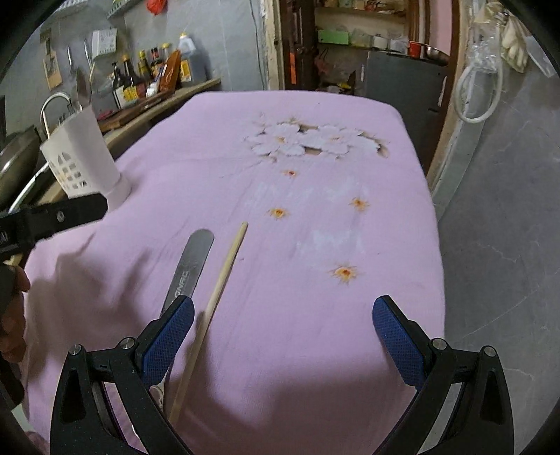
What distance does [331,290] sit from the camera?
0.126 m

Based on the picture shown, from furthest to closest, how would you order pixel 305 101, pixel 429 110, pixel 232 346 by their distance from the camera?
1. pixel 429 110
2. pixel 305 101
3. pixel 232 346

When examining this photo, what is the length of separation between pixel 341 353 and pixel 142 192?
256 millimetres

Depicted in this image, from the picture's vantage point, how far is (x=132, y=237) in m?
0.167

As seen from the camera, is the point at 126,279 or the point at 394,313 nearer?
the point at 394,313

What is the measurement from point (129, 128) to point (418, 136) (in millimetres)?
1307

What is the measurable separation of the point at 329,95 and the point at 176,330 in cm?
46.8

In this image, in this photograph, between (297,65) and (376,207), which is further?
(297,65)

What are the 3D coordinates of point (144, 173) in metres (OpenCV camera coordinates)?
(-0.190, -0.087, 0.244)

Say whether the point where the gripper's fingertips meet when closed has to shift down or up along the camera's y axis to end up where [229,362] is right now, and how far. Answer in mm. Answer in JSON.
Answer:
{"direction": "down", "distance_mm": 34}

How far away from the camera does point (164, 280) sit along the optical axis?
0.136m

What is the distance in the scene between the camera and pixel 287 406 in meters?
0.085

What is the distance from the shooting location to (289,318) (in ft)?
0.385

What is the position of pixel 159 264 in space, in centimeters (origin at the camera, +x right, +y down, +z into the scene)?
(-9.4, 2.2, 14.6)

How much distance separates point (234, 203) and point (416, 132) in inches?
47.57

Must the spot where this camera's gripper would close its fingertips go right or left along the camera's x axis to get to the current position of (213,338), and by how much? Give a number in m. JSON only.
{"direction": "left", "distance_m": 0.041}

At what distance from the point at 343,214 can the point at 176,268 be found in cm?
13.4

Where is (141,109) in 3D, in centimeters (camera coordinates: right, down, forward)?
(-41.9, -38.1, 45.9)

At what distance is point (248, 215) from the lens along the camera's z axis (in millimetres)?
172

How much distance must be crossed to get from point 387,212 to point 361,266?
0.062 m

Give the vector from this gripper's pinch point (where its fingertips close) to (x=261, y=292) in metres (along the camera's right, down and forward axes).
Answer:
(-0.013, -0.001, 0.000)

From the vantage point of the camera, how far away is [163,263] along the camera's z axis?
14.6 centimetres

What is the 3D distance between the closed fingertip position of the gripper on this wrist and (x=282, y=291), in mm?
3

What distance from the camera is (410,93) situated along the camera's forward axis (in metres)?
0.763

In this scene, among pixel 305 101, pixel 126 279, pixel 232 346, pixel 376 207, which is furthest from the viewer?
pixel 305 101

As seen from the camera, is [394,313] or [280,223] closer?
[394,313]

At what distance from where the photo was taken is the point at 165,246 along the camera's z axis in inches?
6.18
